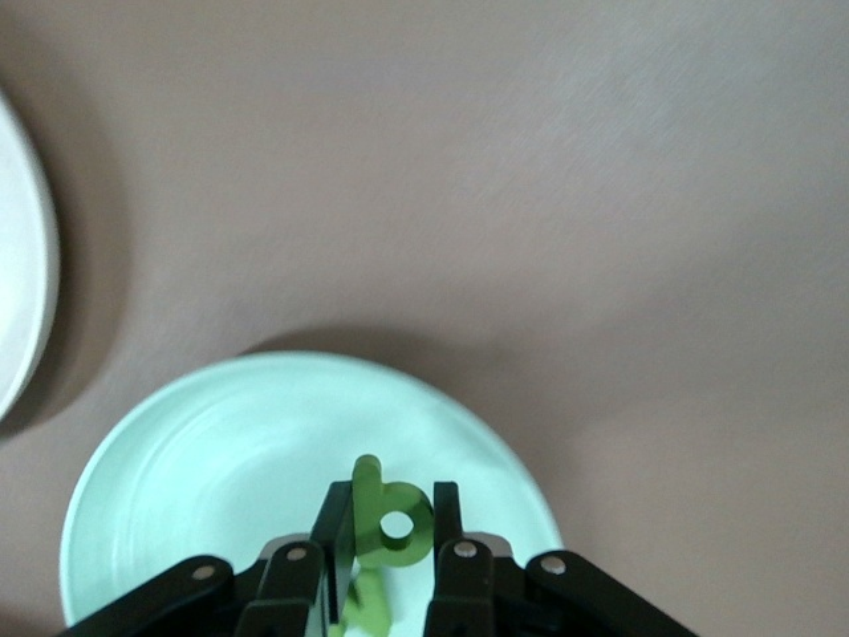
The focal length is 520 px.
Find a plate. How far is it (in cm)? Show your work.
Pixel: (222, 465)
Opposite edges: (70, 501), (504, 444)
Span in pixels = sqrt((504 - 70)**2 + (501 - 444)**2) = 438 px
Actual span ~ 17.2 cm
Depth = focal length * actual span / span in pixels = 520 * 17.2 / 438 = 20.4 cm
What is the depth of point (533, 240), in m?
0.199
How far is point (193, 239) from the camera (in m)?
0.209
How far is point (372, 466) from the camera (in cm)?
14.3
